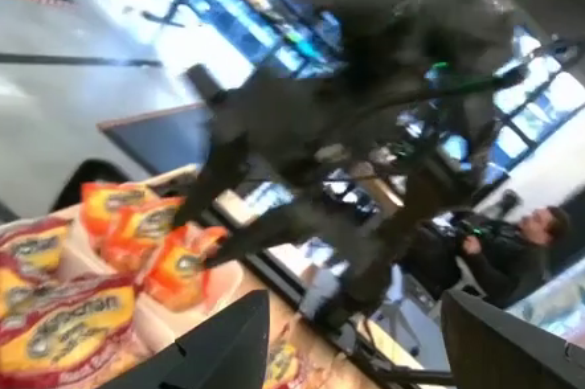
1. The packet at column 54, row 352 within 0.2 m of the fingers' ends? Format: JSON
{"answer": false}
